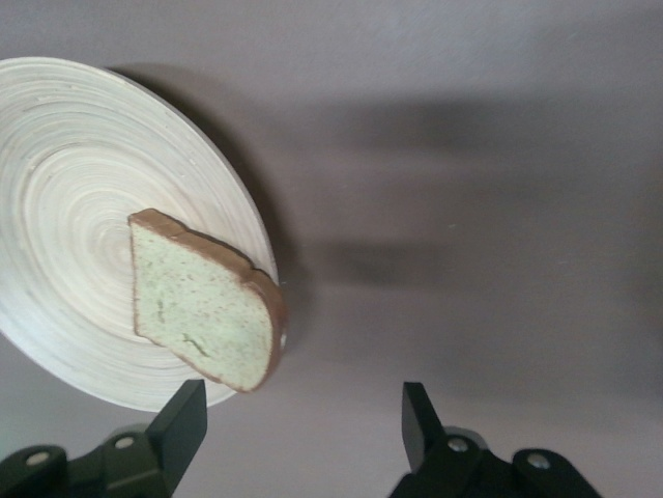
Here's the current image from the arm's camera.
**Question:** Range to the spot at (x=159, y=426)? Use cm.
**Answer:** 11.9

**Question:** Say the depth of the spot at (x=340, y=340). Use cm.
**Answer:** 34.1

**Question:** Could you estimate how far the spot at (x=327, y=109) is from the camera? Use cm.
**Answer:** 26.7

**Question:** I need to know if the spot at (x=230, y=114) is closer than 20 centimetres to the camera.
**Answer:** No

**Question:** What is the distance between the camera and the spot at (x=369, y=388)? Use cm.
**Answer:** 35.5

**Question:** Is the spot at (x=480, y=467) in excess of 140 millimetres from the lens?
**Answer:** No

